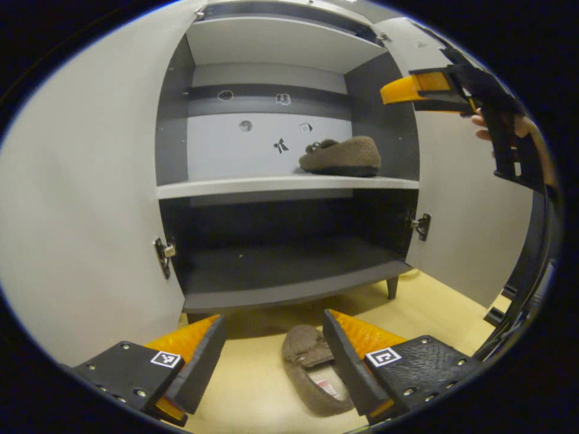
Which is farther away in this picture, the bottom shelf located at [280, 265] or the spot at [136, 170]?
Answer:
The bottom shelf located at [280, 265].
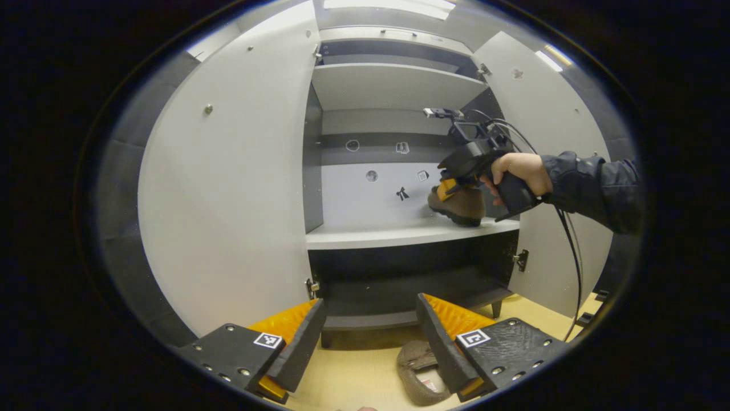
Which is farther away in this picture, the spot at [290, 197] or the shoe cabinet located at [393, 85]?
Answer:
The shoe cabinet located at [393, 85].
